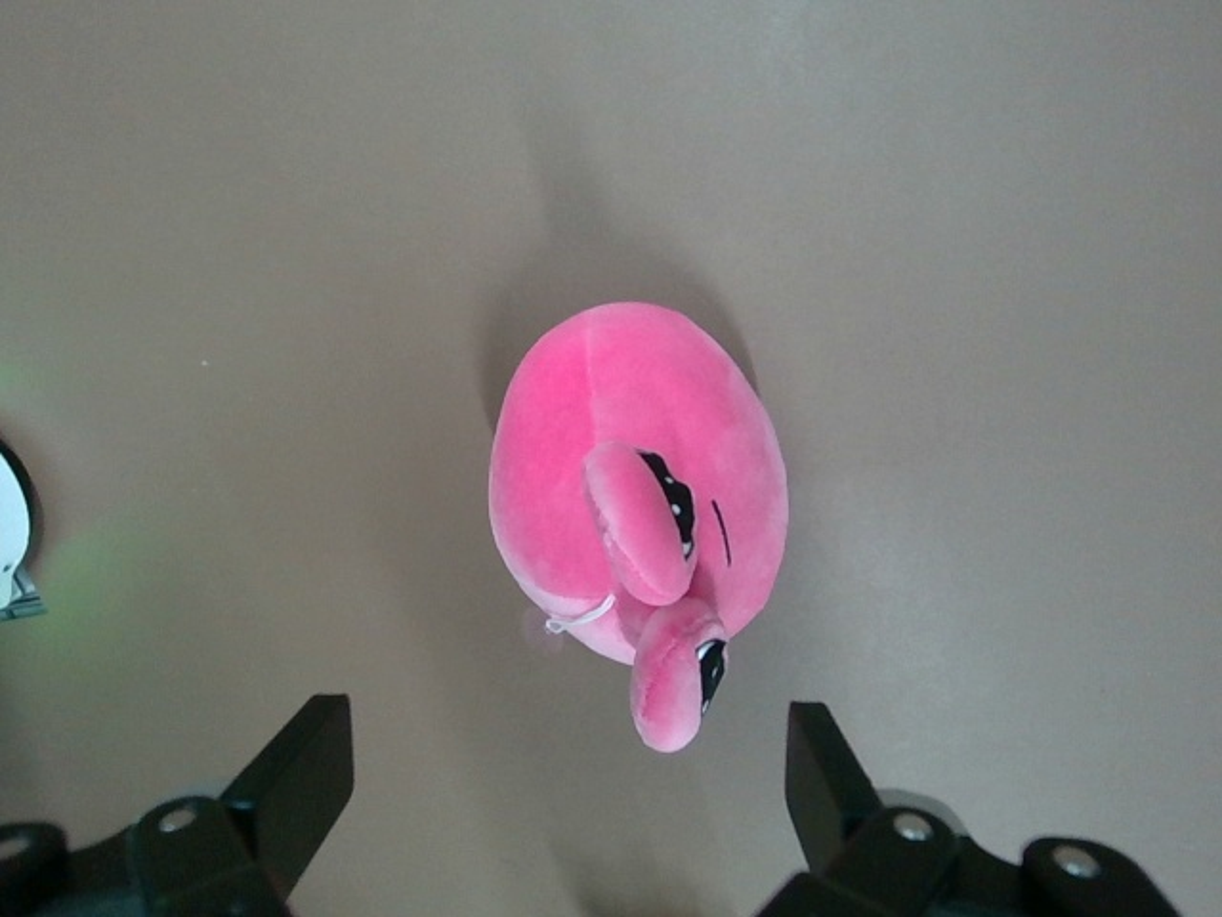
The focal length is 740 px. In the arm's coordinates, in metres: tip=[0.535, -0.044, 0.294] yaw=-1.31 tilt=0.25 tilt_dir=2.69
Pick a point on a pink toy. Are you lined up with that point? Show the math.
Pink toy: pixel (638, 501)
Spot straight below the gripper: (632, 568)
Gap right in the picture ≈ 0.001 m
Gap up in the picture ≈ 0.020 m
Picture right, in the arm's axes = (cos(yaw), sin(yaw)) = (cos(-1.31), sin(-1.31)) = (0.258, -0.966)
Picture up, in the arm's axes = (-sin(yaw), cos(yaw)) = (0.966, 0.258)
Move = gap right × picture right + gap up × picture up = 0.001 × (0.258, -0.966) + 0.020 × (0.966, 0.258) = (0.020, 0.004) m
New position = tip + move = (0.535, -0.044) + (0.020, 0.004) = (0.555, -0.040) m
Distance to move = √(0.020² + 0.004²) = 0.02040 m
Lined up (within 0.02 m)? 0.02040 ≥ 0.02, so no
